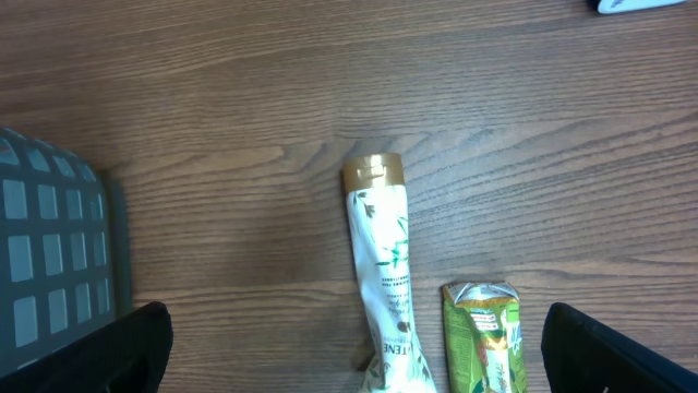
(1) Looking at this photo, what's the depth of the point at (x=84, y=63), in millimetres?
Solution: 342
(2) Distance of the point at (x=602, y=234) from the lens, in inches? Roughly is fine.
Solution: 12
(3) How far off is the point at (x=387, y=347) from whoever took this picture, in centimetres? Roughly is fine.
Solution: 26
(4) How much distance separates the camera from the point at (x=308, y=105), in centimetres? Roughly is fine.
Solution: 32
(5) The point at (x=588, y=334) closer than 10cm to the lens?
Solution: Yep
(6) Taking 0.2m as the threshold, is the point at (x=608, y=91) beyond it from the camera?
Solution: Yep
